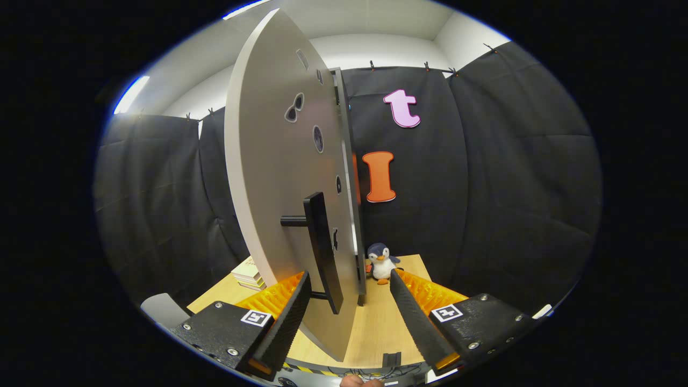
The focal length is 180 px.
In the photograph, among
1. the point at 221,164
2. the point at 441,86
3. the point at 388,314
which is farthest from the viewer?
the point at 221,164

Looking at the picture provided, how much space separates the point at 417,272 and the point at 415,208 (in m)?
0.377

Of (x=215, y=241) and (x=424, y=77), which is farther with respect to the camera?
(x=215, y=241)

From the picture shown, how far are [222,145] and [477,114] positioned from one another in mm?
1494

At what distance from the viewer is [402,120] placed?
0.766 metres

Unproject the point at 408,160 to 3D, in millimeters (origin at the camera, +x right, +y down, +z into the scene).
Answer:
(294, -224, 813)

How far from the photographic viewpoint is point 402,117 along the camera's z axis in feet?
2.506

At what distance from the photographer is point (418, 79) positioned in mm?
678

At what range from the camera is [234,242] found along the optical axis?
986 millimetres

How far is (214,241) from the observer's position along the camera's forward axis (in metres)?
0.931

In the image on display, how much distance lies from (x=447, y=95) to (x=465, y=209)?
2.381ft

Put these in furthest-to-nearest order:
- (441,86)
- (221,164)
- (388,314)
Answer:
(221,164), (441,86), (388,314)

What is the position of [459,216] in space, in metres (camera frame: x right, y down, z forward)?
(0.598, 0.101, 0.815)

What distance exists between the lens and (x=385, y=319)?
483mm

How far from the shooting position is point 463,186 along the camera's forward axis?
0.777m

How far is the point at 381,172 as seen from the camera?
852mm

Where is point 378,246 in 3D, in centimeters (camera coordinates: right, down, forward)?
(12.7, 23.2, 73.8)

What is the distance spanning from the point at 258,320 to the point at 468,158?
3.282 feet

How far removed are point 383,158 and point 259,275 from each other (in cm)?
87.9

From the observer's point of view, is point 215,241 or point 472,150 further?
point 215,241

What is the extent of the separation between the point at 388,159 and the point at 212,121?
4.020 ft

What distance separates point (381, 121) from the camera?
78.5 centimetres
